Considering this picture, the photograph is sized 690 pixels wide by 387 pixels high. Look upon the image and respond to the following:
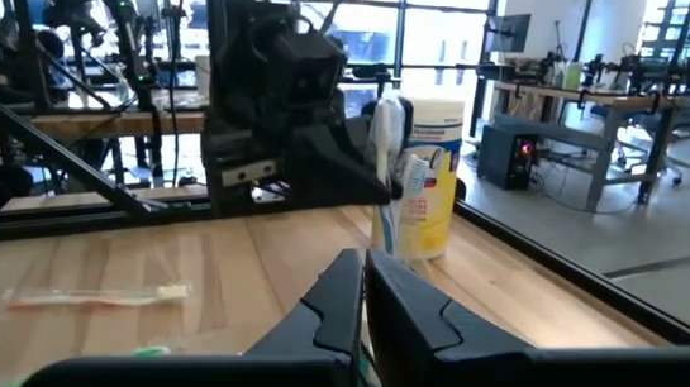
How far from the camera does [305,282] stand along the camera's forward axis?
0.484m

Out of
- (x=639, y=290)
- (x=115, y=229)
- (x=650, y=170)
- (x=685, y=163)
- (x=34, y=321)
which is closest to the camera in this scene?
(x=34, y=321)

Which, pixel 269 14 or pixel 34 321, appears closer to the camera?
pixel 269 14

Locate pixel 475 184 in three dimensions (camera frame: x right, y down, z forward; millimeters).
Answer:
(1104, -80, 3544)

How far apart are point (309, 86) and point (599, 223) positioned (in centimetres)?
309.9

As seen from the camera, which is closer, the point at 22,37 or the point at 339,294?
the point at 339,294

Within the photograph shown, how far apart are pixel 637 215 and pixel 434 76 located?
2742mm

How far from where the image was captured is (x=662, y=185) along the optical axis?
12.065 feet

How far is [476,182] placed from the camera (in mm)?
3585

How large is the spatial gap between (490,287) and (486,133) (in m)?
3.323

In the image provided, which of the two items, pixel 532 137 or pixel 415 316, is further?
pixel 532 137

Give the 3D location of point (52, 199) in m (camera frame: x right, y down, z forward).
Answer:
(-0.489, 0.009, 0.666)

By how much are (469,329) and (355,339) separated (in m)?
0.018

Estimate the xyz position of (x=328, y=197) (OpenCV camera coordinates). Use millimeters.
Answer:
(-12, 3, 299)

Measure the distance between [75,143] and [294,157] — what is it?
4.782ft

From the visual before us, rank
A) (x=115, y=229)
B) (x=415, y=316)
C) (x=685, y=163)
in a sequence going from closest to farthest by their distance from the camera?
(x=415, y=316), (x=115, y=229), (x=685, y=163)

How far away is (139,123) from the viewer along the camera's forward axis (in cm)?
147.3

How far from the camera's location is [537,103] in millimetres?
3705

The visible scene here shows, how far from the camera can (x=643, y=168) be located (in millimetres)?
3330

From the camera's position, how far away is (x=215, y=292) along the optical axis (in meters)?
0.452

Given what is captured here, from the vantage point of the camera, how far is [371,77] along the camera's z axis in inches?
173.48

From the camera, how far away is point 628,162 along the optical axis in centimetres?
347.6

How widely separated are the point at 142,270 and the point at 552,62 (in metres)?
3.825
